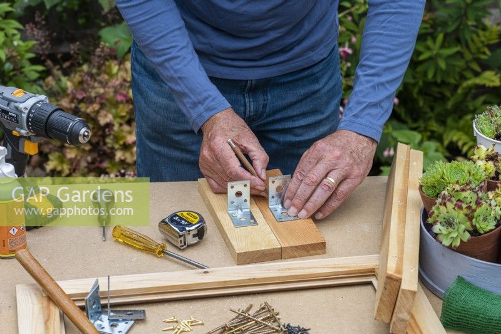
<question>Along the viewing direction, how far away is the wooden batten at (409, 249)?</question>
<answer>1.31 m.</answer>
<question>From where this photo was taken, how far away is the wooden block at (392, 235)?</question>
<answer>1.35 m.</answer>
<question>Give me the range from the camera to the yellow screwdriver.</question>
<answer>1.43 m.</answer>
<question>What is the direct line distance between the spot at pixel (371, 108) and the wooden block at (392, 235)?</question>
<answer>0.30 m.</answer>
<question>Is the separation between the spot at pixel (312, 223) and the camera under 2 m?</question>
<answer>Yes.</answer>
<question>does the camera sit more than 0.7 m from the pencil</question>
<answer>Yes.</answer>
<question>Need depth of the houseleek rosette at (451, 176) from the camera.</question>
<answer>1.32 m.</answer>
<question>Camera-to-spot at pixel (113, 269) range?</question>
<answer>1.39 m.</answer>
